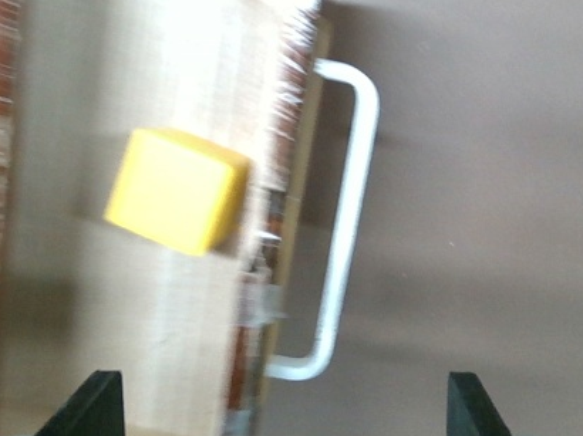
In a mirrored copy of this image, which would be further right, the white U-shaped handle at <309, 367> or the block at <179, 183>?
a) the block
b) the white U-shaped handle

a

If the gripper pulled the block at <179, 183> sideways toward itself, which way would the block at <179, 183> slide, right or left, from the camera's view?
a) right
b) left

a

